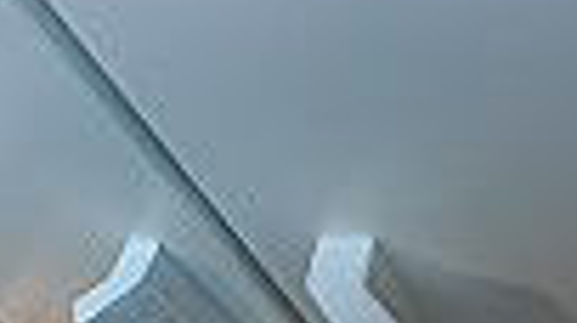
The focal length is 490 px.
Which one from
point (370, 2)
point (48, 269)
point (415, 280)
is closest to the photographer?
point (370, 2)

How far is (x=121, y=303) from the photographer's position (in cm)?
13.4

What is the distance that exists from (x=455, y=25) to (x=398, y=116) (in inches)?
0.73

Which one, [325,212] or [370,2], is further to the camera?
[325,212]

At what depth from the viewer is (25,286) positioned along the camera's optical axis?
23.4 cm

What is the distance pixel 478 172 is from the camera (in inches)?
3.56

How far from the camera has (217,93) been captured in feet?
0.308

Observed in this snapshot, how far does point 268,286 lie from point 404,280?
43mm

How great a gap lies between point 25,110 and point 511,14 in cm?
10.4

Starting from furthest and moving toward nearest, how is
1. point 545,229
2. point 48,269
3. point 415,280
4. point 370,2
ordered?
point 48,269, point 415,280, point 545,229, point 370,2

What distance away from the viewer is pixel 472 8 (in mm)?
70

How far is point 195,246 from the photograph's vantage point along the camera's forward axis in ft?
0.453

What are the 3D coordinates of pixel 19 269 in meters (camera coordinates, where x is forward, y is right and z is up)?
(0.215, -0.126, -0.050)

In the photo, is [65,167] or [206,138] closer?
[206,138]

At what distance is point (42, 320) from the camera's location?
0.898 ft

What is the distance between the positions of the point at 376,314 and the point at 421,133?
1.46 inches

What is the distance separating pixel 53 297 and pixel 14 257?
0.112 feet

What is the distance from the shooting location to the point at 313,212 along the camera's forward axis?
0.112 m

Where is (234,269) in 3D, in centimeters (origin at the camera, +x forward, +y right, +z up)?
(14.0, -1.6, -3.1)

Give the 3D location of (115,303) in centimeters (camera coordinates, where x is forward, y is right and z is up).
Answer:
(13.3, -4.9, -4.0)

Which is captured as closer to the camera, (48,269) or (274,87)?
(274,87)

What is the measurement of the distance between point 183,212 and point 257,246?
0.070ft

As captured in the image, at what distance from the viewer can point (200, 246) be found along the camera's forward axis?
0.137 meters
